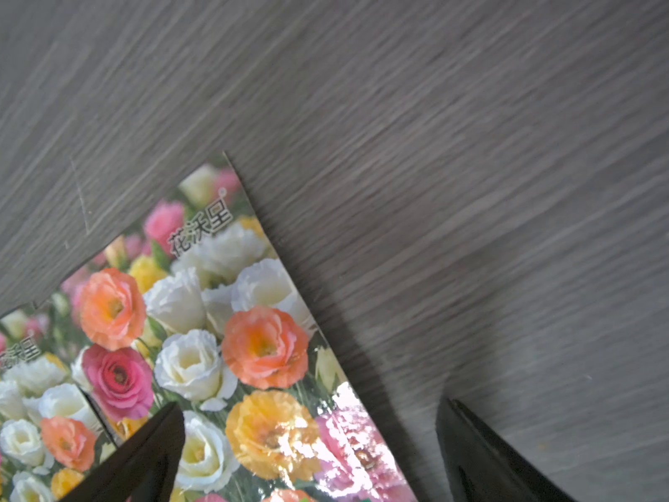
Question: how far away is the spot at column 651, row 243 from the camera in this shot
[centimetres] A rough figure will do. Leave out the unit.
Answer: 8

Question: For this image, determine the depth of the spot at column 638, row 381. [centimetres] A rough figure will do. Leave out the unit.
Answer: 8

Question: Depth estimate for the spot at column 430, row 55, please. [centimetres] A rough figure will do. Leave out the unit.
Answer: 8

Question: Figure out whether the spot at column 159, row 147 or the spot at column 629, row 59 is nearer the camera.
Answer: spot at column 629, row 59

